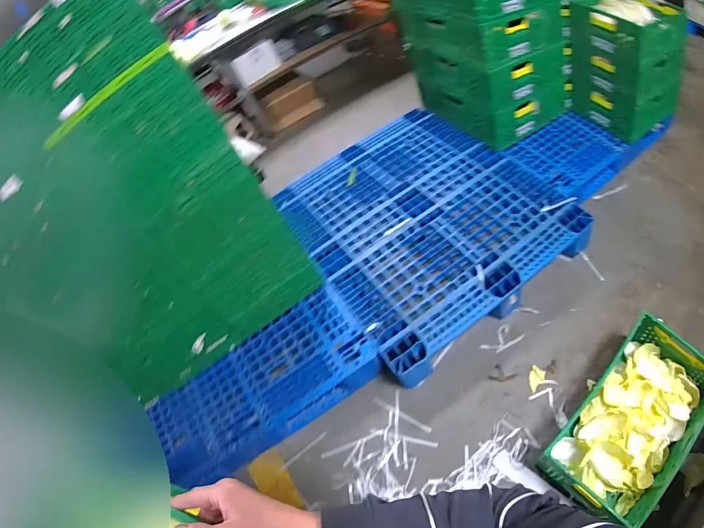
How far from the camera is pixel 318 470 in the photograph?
1.235 m

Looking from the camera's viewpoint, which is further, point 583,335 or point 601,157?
point 601,157

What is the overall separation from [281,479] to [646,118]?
225.8 cm

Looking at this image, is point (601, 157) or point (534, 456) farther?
point (601, 157)

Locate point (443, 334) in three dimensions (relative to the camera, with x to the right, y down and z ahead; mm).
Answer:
(301, 226, 1277)

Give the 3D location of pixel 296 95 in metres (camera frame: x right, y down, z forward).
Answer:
(-0.343, -1.078, 2.388)

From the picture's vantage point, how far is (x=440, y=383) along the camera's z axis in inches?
52.19

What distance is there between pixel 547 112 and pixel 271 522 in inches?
76.11

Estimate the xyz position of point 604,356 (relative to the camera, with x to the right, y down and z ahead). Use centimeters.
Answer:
(89.5, 30.2, 119.0)

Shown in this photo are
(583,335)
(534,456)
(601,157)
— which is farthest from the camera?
(601,157)

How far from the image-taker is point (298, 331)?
146.6 centimetres

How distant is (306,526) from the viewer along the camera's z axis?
0.272 metres

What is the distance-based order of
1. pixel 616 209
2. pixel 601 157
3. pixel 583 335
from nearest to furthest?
pixel 583 335
pixel 616 209
pixel 601 157

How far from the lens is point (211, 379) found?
141.3 centimetres

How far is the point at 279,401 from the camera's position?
1313 millimetres

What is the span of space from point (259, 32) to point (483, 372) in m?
2.181

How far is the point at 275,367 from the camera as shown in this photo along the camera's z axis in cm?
138.3

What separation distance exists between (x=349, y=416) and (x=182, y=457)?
25.40 inches

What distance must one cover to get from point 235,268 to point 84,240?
0.504 meters

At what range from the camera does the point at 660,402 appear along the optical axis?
0.942 m

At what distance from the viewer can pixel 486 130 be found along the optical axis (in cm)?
158.3

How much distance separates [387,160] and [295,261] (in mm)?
734
